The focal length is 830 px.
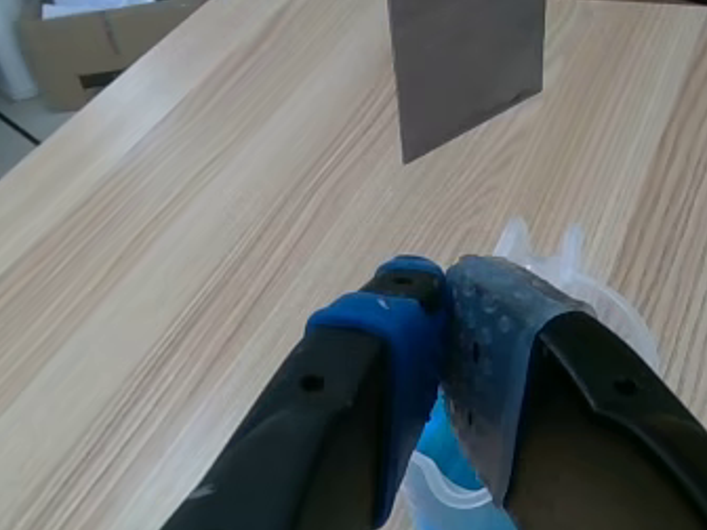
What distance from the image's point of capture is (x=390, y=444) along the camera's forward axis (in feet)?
0.360

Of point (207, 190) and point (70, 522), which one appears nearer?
point (70, 522)

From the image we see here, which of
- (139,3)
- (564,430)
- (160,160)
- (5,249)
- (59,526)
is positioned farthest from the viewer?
(139,3)

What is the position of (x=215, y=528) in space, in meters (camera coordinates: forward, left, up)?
(0.070, 0.012, -0.023)

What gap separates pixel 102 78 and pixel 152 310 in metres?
1.839

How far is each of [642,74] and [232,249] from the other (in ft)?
0.919

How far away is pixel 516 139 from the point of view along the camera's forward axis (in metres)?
0.492

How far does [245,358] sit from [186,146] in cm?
20.2

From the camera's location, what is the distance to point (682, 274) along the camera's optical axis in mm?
390

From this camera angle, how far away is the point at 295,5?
2.231ft

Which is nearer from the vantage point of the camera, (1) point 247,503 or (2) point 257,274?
(1) point 247,503

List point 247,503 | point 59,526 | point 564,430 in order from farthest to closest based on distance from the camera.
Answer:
point 59,526 > point 564,430 > point 247,503

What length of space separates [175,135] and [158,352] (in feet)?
0.660

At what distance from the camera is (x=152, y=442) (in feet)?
1.193

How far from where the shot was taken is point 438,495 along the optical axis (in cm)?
23.4

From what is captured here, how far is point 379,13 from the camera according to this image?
25.43 inches

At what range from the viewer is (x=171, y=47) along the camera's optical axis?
65.9 centimetres

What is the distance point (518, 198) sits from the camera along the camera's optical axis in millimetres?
451

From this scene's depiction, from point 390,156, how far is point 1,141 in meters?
1.891

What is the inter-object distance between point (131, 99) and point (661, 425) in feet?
1.870

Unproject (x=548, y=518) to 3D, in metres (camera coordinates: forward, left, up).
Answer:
(0.102, -0.024, -0.032)

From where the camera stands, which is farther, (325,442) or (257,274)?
(257,274)

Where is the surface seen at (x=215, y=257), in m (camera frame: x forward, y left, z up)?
(0.454, 0.075, 0.004)
